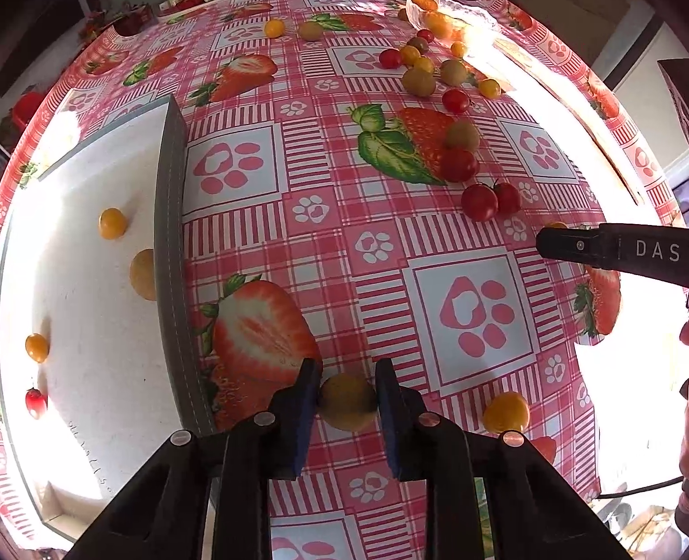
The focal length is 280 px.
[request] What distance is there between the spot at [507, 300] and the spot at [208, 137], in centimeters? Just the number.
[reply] 22.5
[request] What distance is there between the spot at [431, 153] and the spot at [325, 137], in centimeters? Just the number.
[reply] 7.2
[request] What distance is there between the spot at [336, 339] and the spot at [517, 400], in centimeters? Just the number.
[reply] 9.7
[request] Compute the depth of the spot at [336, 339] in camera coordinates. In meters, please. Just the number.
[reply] 0.131
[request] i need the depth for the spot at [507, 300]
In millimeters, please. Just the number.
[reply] 141
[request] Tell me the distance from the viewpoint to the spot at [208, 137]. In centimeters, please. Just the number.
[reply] 16.5
